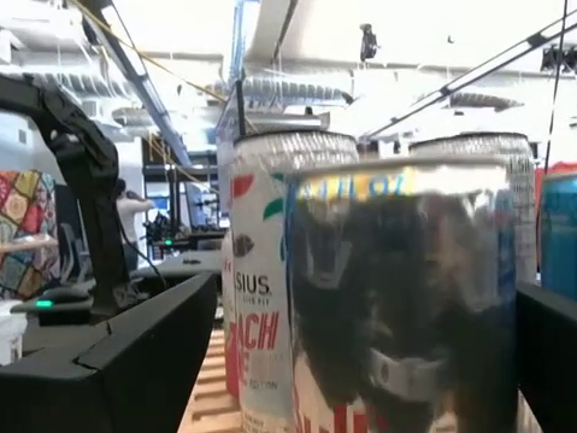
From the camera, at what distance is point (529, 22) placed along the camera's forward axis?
10.896 ft

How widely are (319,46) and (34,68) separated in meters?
2.682

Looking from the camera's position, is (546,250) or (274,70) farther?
(274,70)

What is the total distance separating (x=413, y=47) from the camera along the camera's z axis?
12.240ft

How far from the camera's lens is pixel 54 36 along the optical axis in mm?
3576

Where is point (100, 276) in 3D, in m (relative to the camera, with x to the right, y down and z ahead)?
(-0.297, 0.096, 0.635)

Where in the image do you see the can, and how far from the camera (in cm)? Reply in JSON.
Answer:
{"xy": [399, 290], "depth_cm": 6.9}

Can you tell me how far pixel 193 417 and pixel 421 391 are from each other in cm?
22.5

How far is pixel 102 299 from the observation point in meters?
0.641

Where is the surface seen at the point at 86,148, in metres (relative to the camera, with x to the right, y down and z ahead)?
(-0.298, -0.100, 0.594)

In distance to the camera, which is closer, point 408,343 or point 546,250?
point 408,343

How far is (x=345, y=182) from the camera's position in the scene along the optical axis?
0.073 metres

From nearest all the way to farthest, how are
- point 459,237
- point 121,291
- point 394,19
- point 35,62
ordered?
point 459,237 → point 121,291 → point 394,19 → point 35,62

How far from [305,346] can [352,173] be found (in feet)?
0.122

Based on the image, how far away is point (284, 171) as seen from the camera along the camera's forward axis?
14.8 cm

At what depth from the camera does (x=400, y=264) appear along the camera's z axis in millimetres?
69

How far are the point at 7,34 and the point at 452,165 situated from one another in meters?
4.503

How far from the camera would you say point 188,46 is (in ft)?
12.335
